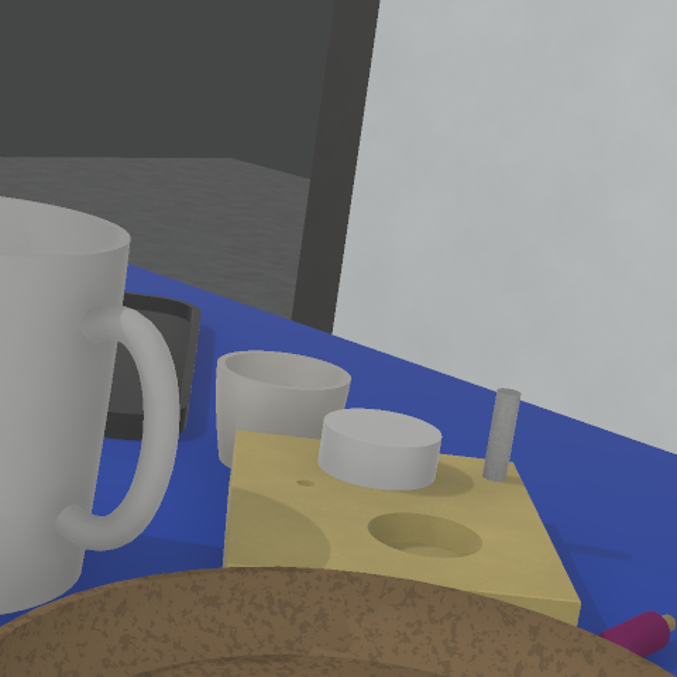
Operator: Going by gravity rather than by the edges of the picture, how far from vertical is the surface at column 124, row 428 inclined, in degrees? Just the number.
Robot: 0
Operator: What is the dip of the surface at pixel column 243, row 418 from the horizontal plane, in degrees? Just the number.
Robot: 83
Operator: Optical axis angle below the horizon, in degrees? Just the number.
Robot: 14
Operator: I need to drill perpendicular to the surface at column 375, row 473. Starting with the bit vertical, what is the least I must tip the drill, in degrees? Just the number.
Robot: 90
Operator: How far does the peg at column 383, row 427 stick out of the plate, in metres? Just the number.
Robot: 0.016
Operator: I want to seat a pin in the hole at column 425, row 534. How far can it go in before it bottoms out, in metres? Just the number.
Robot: 0.010
